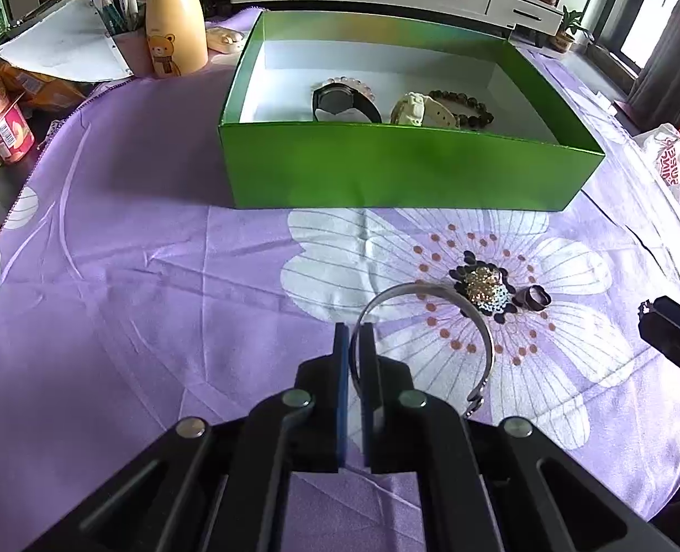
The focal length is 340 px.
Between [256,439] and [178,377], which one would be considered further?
[178,377]

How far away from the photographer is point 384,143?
18.3 cm

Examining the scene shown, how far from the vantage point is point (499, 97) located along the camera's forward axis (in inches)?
12.86

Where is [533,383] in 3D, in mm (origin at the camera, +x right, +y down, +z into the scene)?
(122, 71, 184)

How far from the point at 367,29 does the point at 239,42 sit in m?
0.168

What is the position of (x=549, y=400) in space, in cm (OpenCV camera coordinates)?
(13.3, 8.4, 17.8)

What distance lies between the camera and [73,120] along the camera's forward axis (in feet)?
0.859

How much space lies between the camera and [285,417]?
0.076 m

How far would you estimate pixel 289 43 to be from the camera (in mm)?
292

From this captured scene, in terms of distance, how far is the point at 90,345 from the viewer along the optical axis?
0.551 ft

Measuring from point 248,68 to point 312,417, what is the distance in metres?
0.257

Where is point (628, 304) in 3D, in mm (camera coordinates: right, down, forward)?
(250, 33, 216)

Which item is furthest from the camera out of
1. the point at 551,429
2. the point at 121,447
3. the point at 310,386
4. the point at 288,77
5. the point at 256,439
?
the point at 288,77

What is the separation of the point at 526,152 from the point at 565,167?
4.7cm

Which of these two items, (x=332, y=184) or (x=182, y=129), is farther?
(x=182, y=129)

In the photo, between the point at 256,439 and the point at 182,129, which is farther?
the point at 182,129

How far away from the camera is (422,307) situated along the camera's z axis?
0.204 meters

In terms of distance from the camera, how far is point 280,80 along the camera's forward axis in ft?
1.012

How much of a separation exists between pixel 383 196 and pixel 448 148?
5.7 cm

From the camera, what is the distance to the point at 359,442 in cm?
16.4

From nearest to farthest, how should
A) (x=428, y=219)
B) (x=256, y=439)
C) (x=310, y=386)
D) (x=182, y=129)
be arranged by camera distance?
1. (x=256, y=439)
2. (x=310, y=386)
3. (x=428, y=219)
4. (x=182, y=129)

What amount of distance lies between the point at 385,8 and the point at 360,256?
1.896 metres

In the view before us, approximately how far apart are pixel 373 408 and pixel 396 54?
1.188 ft
